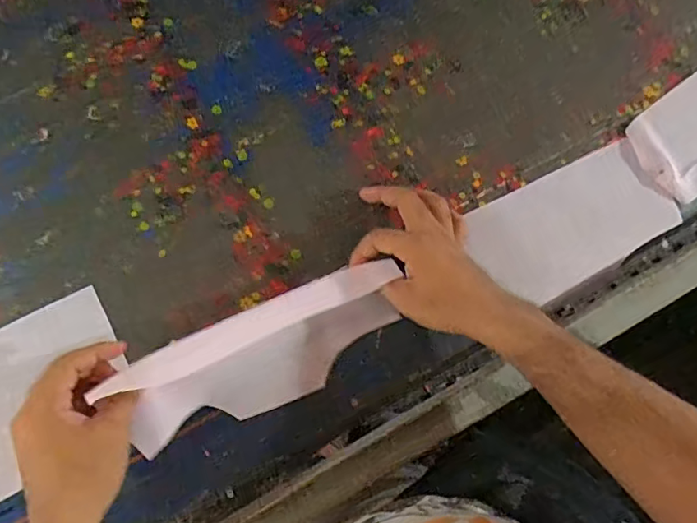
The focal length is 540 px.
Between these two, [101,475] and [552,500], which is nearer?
[101,475]

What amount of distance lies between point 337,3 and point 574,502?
0.57 m

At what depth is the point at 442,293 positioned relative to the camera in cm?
45.9

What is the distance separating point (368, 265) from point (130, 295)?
0.23 metres

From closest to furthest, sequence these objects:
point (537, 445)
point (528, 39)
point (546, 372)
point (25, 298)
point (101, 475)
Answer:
point (101, 475), point (546, 372), point (25, 298), point (537, 445), point (528, 39)

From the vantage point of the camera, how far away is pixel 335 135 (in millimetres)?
568

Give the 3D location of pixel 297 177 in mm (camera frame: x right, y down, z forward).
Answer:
(-52, -86, 552)

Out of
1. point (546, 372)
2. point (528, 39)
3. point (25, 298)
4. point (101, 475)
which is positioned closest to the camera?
point (101, 475)

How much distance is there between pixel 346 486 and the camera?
1.729ft

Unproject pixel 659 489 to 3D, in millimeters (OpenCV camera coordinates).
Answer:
(224, 164, 401)

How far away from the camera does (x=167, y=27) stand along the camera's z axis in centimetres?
57.4

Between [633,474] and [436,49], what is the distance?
45.2cm

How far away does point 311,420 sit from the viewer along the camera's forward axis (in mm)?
517

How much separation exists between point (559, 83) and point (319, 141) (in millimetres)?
275

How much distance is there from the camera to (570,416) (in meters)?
0.44

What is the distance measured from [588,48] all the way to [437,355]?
39.0 cm

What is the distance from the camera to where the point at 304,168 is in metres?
0.56

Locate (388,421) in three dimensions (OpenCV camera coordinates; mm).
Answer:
(38, 156, 529)

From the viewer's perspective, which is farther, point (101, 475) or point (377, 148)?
point (377, 148)

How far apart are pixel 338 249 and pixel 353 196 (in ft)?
0.20

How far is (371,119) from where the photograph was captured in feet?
1.89

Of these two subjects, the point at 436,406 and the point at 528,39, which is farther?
the point at 528,39

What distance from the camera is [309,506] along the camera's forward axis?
0.52m
